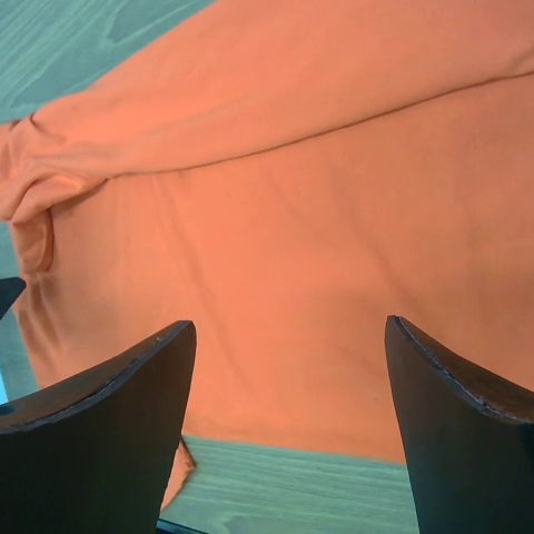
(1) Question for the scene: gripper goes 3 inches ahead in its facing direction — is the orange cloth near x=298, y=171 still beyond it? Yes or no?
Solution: Yes
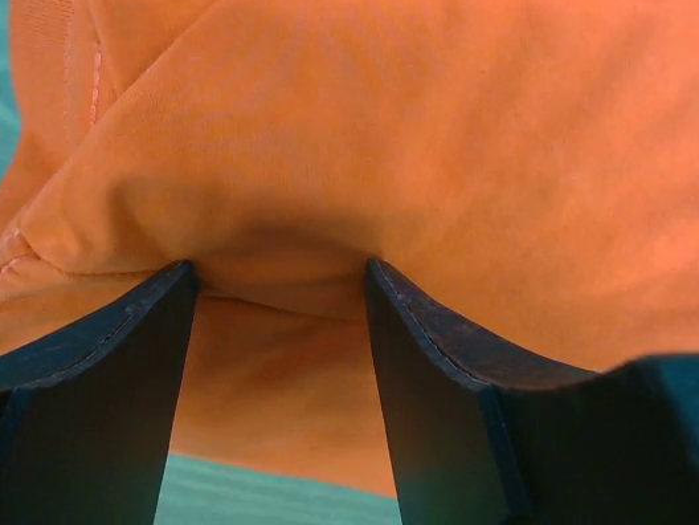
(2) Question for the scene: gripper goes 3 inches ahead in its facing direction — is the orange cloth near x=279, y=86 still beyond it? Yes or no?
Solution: No
